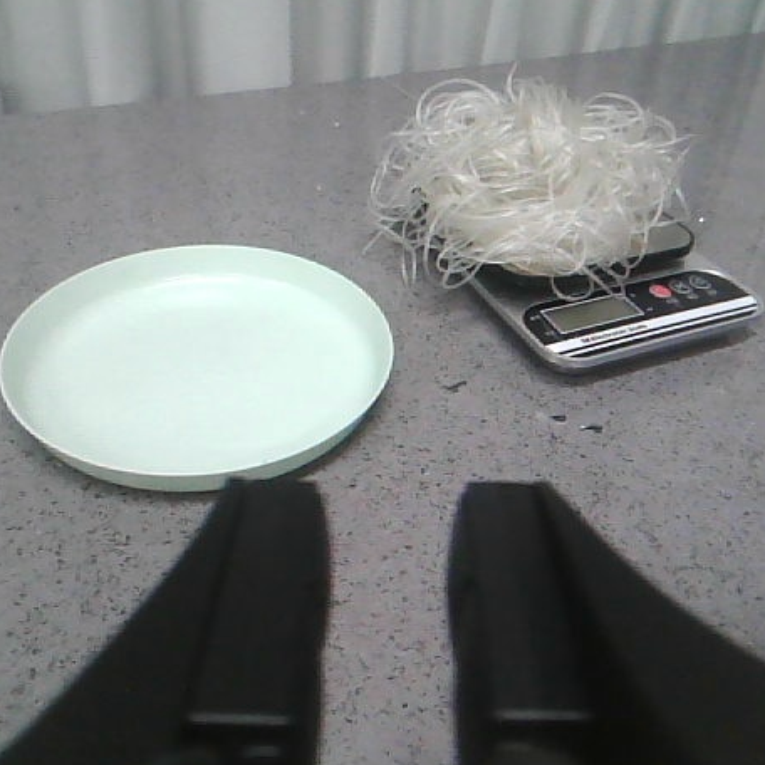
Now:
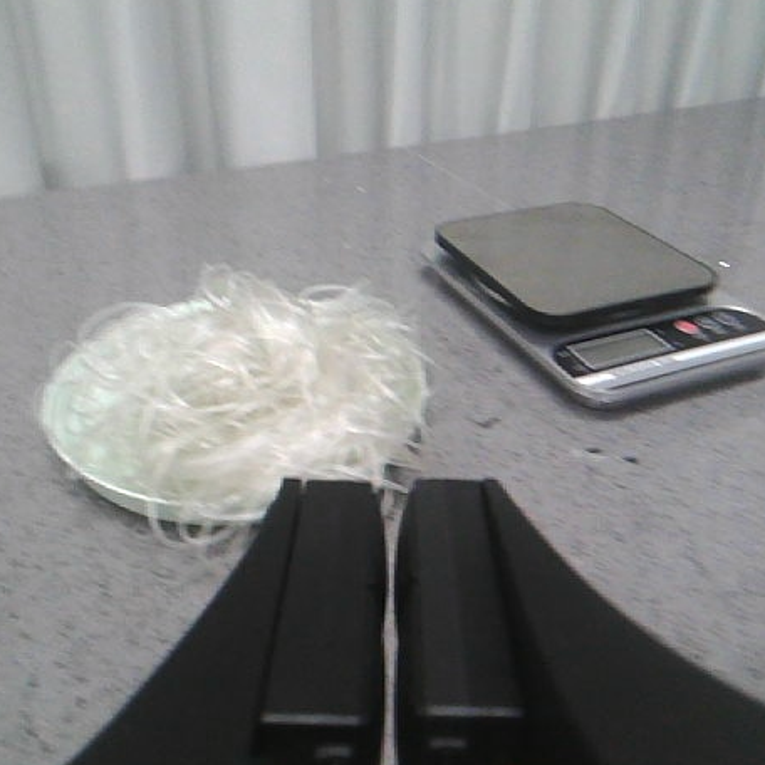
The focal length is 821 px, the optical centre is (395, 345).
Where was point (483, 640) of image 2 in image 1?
on the gripper
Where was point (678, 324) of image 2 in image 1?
[652, 288]
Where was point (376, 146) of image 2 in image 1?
[354, 76]
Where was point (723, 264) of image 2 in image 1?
[701, 220]
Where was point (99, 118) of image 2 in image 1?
[60, 38]
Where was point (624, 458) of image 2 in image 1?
[588, 427]
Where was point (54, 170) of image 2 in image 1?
[13, 92]
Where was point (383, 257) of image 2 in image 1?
[355, 201]
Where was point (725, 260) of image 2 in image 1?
[702, 216]
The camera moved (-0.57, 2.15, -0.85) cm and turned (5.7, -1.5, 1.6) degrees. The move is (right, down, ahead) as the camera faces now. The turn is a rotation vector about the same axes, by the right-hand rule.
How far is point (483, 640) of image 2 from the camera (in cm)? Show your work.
Match in image 1: it moves with the camera, so can't triangulate
Depth ~ 8.5 cm
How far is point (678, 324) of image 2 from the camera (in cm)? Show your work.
Match in image 1: (652, 288)
Lens distortion: small
Corrected for the turn = (652, 288) rotated by (-5.7, 1.5, -1.6) degrees = (675, 362)
Shift in y = 362 - 324 = 38 px
Pixels from centre = 362 - 345 = 17 px
Depth = (focal length * move down - pixels from centre * move ahead) / shift = (821 * 2.15 - 17 * (-0.85)) / 38 = (1765.15 - (-14.45)) / 38 = 1779.6 / 38 = 46.8 cm
